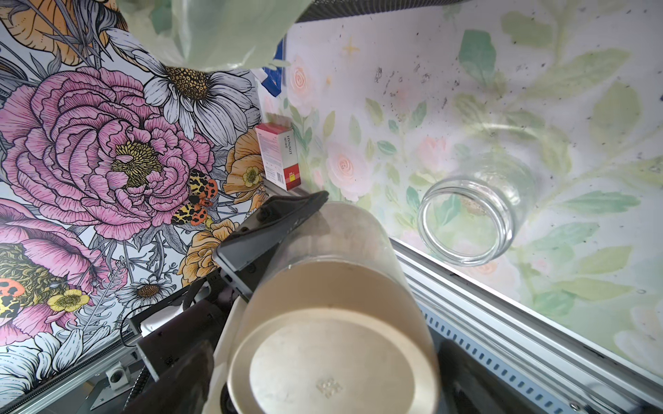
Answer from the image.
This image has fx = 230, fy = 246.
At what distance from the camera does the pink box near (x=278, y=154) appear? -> Roughly 52.6 cm.
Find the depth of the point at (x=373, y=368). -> Roughly 7.9 cm.
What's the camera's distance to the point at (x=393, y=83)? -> Roughly 31.1 cm.
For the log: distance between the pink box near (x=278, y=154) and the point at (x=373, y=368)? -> Roughly 49.8 cm.
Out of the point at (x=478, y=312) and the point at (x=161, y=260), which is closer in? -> The point at (x=478, y=312).
